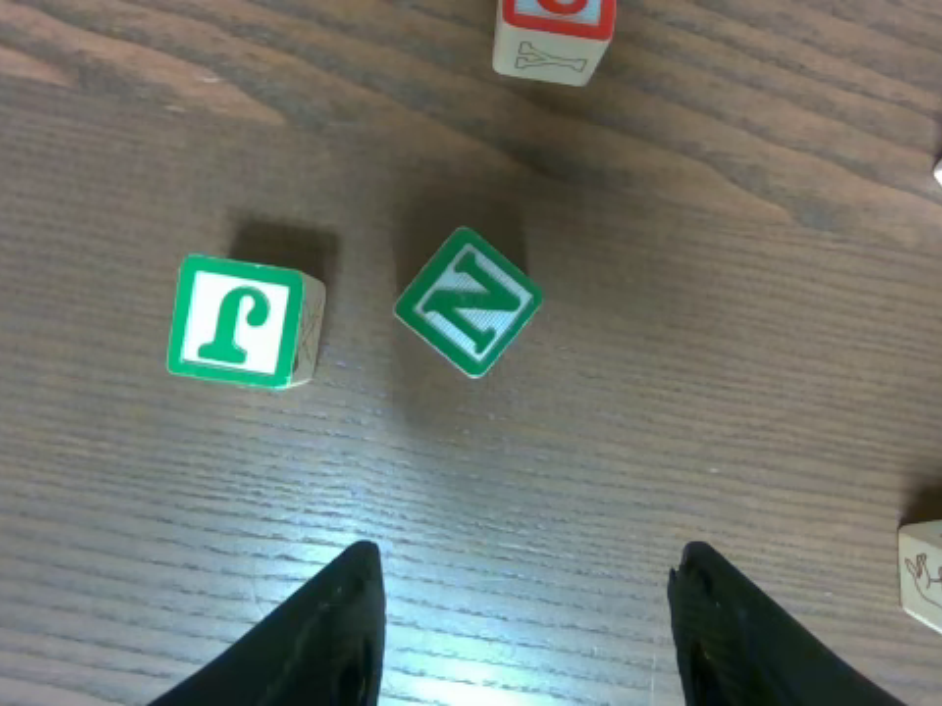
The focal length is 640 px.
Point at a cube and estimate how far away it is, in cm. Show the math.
Position in the image: (250, 306)
Edges: (238, 382), (255, 266)
Span in pixels = √((255 - 238)² + (382 - 266)²) = 117 px
Physical span ≈ 2.9 cm
Depth = focal length × physical span / span in pixels = 640 × 2.9 / 117 = 15.9 cm
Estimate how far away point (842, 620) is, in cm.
21.1
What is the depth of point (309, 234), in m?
0.188
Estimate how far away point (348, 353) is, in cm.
19.0
